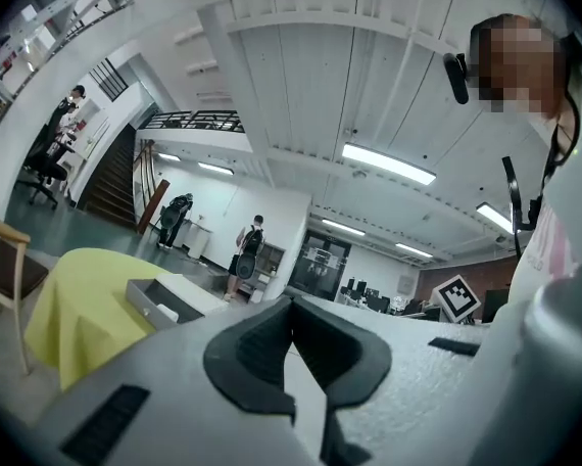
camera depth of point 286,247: 3.49 m.
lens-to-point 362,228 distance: 4.26 m.
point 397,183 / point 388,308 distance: 2.17 m.
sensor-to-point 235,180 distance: 4.08 m.
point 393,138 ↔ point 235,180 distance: 3.86 m.
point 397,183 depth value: 2.32 m.
